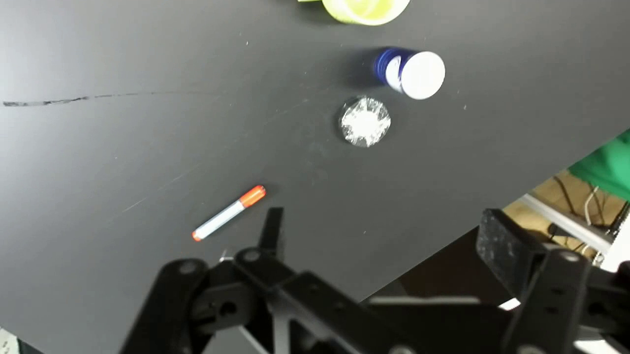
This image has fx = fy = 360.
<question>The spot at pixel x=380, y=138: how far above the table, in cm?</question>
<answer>1.8 centimeters</answer>
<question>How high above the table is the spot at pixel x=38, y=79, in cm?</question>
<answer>0.0 centimeters</answer>
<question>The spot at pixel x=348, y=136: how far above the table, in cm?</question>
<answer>1.7 centimeters</answer>
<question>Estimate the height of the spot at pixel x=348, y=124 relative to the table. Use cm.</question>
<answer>1.8 centimeters</answer>
